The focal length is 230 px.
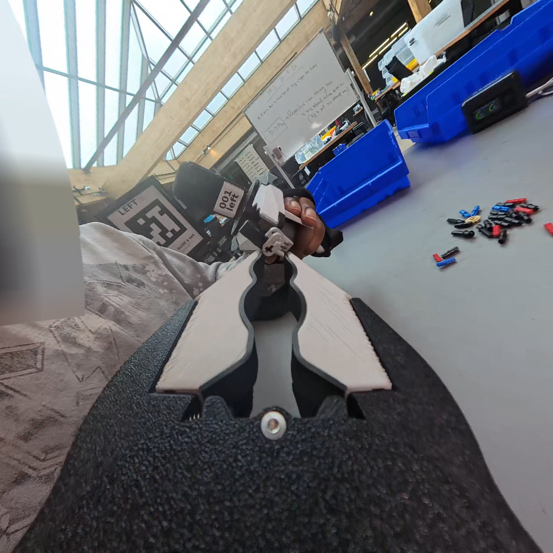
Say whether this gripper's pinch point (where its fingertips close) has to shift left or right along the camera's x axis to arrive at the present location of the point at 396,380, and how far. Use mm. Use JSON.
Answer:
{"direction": "right", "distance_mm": 34}

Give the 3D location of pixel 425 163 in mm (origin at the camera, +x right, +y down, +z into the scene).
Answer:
(309, -234, 479)

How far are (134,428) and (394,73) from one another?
382.8 cm

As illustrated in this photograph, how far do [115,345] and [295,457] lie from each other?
0.861 feet

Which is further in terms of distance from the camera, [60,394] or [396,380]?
[60,394]

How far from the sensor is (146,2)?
4275 mm

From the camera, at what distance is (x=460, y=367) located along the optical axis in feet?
0.51

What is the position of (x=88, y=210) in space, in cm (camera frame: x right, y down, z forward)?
(-400.1, -141.1, 493.1)

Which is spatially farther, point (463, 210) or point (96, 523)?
point (463, 210)

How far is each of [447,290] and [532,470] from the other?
134 mm

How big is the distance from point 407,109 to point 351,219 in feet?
1.29

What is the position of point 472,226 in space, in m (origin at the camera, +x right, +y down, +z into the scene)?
(0.213, -0.054, 0.252)

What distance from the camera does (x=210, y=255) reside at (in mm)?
3432

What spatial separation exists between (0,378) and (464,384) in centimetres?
33.3

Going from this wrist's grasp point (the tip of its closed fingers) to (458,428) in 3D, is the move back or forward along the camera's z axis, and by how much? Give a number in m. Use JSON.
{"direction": "back", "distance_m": 0.097}

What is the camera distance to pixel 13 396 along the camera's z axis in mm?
177

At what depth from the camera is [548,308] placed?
5.90 inches

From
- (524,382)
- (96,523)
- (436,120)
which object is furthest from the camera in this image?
(436,120)

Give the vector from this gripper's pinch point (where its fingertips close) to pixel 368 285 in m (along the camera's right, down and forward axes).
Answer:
(0.115, 0.025, 0.138)

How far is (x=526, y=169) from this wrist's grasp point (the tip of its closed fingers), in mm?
326

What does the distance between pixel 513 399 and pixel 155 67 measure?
6587 mm

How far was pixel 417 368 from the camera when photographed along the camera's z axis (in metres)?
0.07

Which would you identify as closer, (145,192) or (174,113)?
(145,192)

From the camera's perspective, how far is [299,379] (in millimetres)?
75

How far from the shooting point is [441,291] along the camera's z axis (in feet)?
0.70

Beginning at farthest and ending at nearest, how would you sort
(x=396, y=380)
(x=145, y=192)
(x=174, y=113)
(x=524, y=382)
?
(x=174, y=113) > (x=145, y=192) > (x=524, y=382) > (x=396, y=380)

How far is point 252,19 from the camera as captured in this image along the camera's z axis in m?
4.16
